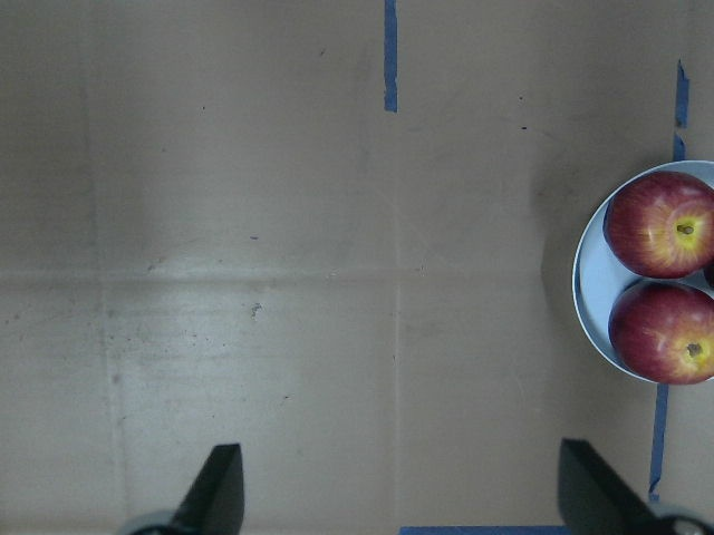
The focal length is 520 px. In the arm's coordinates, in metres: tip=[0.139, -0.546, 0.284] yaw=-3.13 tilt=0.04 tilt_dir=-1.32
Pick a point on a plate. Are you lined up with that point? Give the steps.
Plate: at (600, 278)
Spot straight below the gripper: (378, 312)
Error right in the picture ≈ 0.183 m
Error up in the picture ≈ 0.027 m
Picture right, in the arm's axes = (cos(yaw), sin(yaw)) = (cos(-3.13), sin(-3.13)) = (-1.000, -0.012)
Picture up, in the arm's axes = (-sin(yaw), cos(yaw)) = (0.012, -1.000)
Move = error right × picture right + error up × picture up = 0.183 × (-1.000, -0.012) + 0.027 × (0.012, -1.000) = (-0.183, -0.029) m
New position = tip + move = (0.139, -0.546) + (-0.183, -0.029) = (-0.044, -0.575) m
Distance to move = √((-0.183)² + (-0.029)²) = 0.185 m
Lined up (within 0.02 m)? 0.185 ≥ 0.02, so no
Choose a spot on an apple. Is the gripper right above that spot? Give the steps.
Apple: at (658, 229)
Spot straight below the gripper: (378, 312)
Error right in the picture ≈ 0.195 m
Error up in the picture ≈ 0.067 m
Picture right, in the arm's axes = (cos(yaw), sin(yaw)) = (cos(-3.13), sin(-3.13)) = (-1.000, -0.012)
Picture up, in the arm's axes = (-sin(yaw), cos(yaw)) = (0.012, -1.000)
Move = error right × picture right + error up × picture up = 0.195 × (-1.000, -0.012) + 0.067 × (0.012, -1.000) = (-0.194, -0.069) m
New position = tip + move = (0.139, -0.546) + (-0.194, -0.069) = (-0.055, -0.615) m
Distance to move = √((-0.194)² + (-0.069)²) = 0.206 m
Lined up (within 0.02 m)? 0.206 ≥ 0.02, so no
